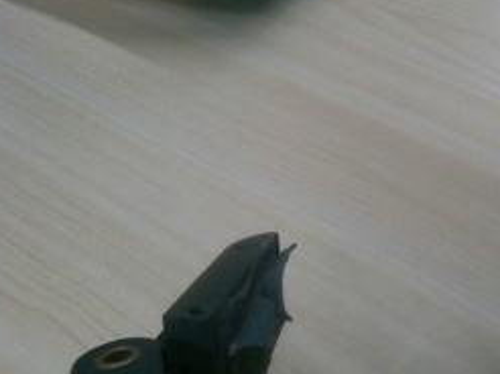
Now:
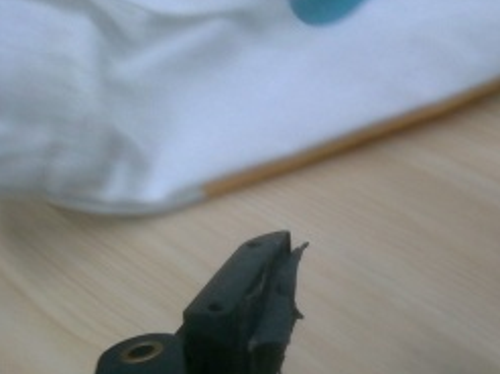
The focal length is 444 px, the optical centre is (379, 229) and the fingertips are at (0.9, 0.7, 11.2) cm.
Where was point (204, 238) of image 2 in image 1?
[153, 195]
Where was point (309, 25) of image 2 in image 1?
out of view
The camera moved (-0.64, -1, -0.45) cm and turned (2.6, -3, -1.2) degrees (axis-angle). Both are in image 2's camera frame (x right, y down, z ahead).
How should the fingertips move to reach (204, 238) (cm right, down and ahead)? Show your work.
In image 1: (153, 195)
Lens distortion: small
Without the rotation = (153, 195) rotated by (-2.6, 3, 1.2) degrees = (183, 211)
Shift in y = 211 − 238 = -27 px
Pixels from centre = 211 − 229 = -18 px
Depth = (focal length × move down − pixels from centre × move ahead) / shift = (444 × (-1) − (-18) × (-0.45)) / (-27) = (-444 − 8.1) / (-27) = -452.1 / (-27) = 16.7 cm
Right of the camera = (x − centre x) × depth / focal length = (204 − 379) × 16.7 / 444 = -6.6 cm
Down from the camera = (y − centre y) × depth / focal length = (238 − 229) × 16.7 / 444 = 0.3 cm
From the fingertips = (right, down, depth) − fingertips = (-6.6, 0.3, 16.7) − (0.9, 0.7, 11.2) = (-7.5, -0.4, 5.5) cm
Would the fingertips close on that exact spot? no
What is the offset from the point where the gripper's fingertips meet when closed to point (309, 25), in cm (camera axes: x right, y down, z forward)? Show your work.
In image 1: out of view, so can't triangulate
Depth ≈ 20.1 cm
Right of the camera = (x − centre x) × depth / focal length = (309 − 379) × 20.1 / 444 = -3.2 cm
Down from the camera = (y − centre y) × depth / focal length = (25 − 229) × 20.1 / 444 = -9.2 cm
From the fingertips = (right, down, depth) − fingertips = (-3.2, -9.2, 20.1) − (0.9, 0.7, 11.2) = (-4.1, -9.9, 8.9) cm
Would the fingertips close on that exact spot? no
